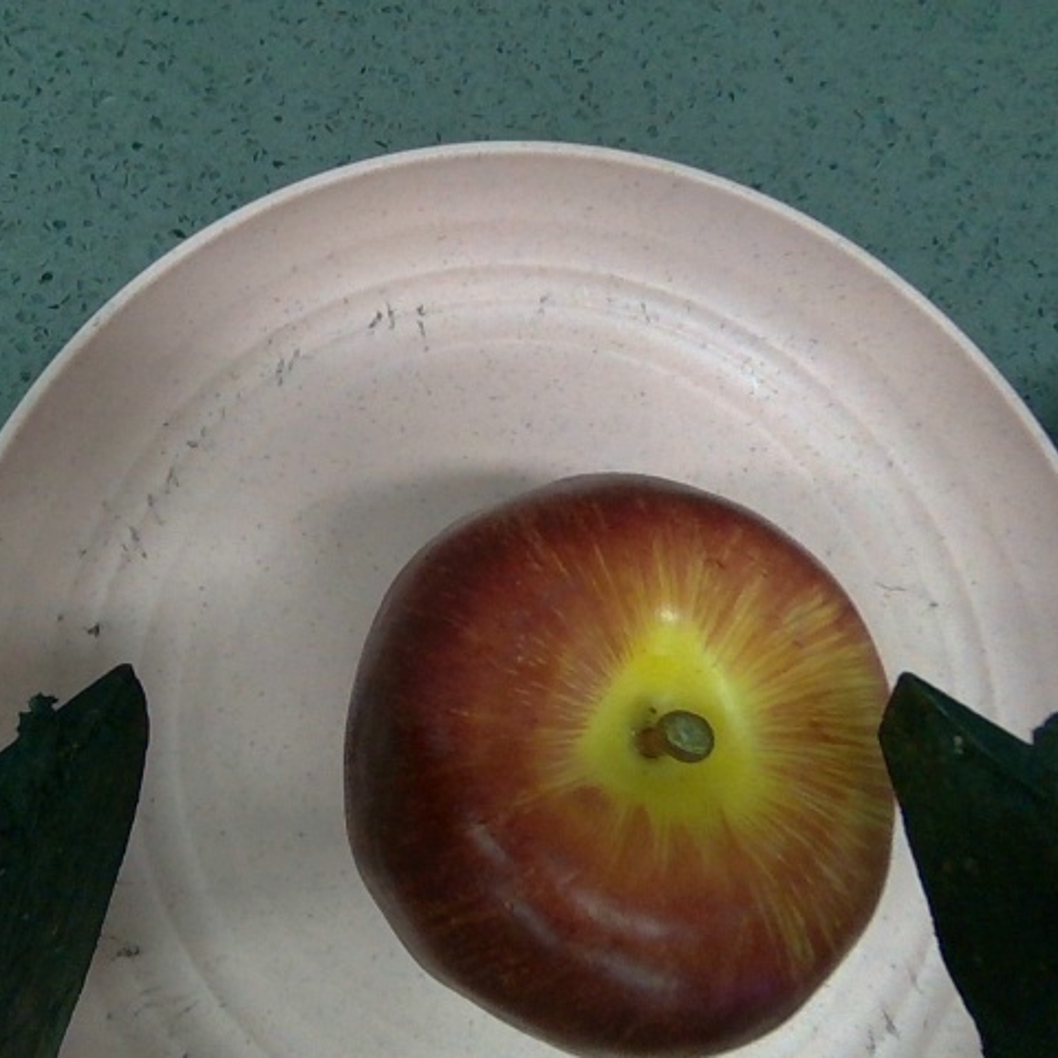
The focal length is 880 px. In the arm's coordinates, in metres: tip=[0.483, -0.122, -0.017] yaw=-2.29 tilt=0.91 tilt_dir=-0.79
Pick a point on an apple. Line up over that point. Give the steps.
Apple: at (624, 805)
Where the gripper would land: (507, 707)
Offset right in the image ≈ 0.013 m
Offset up in the image ≈ -0.011 m
Image right, in the arm's axes = (cos(yaw), sin(yaw)) = (cos(-2.29), sin(-2.29)) = (-0.659, -0.752)
Image up, in the arm's axes = (-sin(yaw), cos(yaw)) = (0.752, -0.659)
Move = offset right × image right + offset up × image up = 0.013 × (-0.659, -0.752) + (-0.011) × (0.752, -0.659) = (-0.017, -0.003) m
New position = tip + move = (0.483, -0.122) + (-0.017, -0.003) = (0.466, -0.125) m
Length of the move = √((-0.017)² + (-0.003)²) = 0.017 m
Lined up already (within 0.02 m)? 0.017 < 0.02, so yes
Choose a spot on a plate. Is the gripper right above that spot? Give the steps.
Plate: at (422, 336)
Where the gripper would land: (507, 707)
Offset right in the image ≈ -0.005 m
Offset up in the image ≈ 0.088 m
Image right, in the arm's axes = (cos(yaw), sin(yaw)) = (cos(-2.29), sin(-2.29)) = (-0.659, -0.752)
Image up, in the arm's axes = (-sin(yaw), cos(yaw)) = (0.752, -0.659)
Move = offset right × image right + offset up × image up = -0.005 × (-0.659, -0.752) + 0.088 × (0.752, -0.659) = (0.069, -0.054) m
New position = tip + move = (0.483, -0.122) + (0.069, -0.054) = (0.552, -0.176) m
Length of the move = √(0.069² + (-0.054)²) = 0.088 m
Lined up (within 0.02 m)? 0.088 ≥ 0.02, so no
